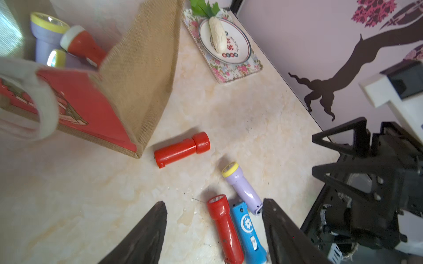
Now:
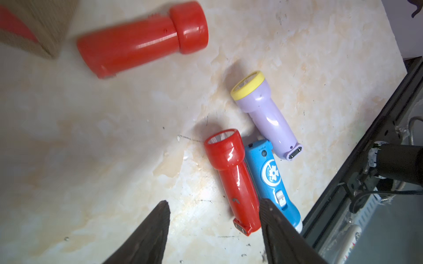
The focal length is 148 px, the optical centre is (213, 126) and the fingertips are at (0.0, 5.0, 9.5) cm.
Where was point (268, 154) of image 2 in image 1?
[244, 210]
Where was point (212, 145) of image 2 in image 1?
[211, 204]
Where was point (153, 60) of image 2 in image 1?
[183, 157]
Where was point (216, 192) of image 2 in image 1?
[213, 238]
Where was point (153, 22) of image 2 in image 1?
[185, 142]
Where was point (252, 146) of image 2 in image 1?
[234, 205]
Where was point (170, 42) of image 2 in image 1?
[192, 149]
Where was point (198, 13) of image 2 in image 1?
[205, 137]
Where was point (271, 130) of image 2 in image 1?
[245, 195]
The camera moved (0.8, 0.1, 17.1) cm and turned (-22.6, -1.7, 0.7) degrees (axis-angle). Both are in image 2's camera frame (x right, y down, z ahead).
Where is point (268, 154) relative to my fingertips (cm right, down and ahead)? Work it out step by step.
Match in image 1: (244, 210)
Lens distortion: small
Without the rotation = (244, 210) rotated by (22.6, 1.7, -0.7) degrees = (245, 144)
Parallax in x = 245 - 268 = -23 px
Pixels from centre = 245 - 213 = 32 px
Depth = (focal length * move right - pixels from centre * move ahead) / parallax = (148 * 0.8 - 32 * 17.1) / (-23) = (118.4 - 547.2) / (-23) = -428.8 / (-23) = 18.6 cm
Right of the camera ≈ 7.0 cm
Down from the camera ≈ 3.3 cm
From the fingertips = (right, down, depth) - fingertips = (7.0, 3.3, 18.6) - (0.0, 5.0, 9.5) = (7.0, -1.7, 9.1) cm
Would the fingertips close on that exact spot? no
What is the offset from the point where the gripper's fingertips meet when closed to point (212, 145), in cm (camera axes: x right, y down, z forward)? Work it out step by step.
Match in image 1: (211, 204)
Lens distortion: small
Without the rotation = (211, 204) rotated by (22.6, 1.7, -0.7) degrees = (216, 139)
Parallax in y = 139 - 145 = -6 px, too small to triangulate
Depth ≈ 16.4 cm
Right of the camera ≈ -0.1 cm
Down from the camera ≈ 1.9 cm
From the fingertips = (right, down, depth) - fingertips = (-0.1, 1.9, 16.4) - (0.0, 5.0, 9.5) = (-0.1, -3.1, 6.9) cm
Would the fingertips close on that exact spot? no
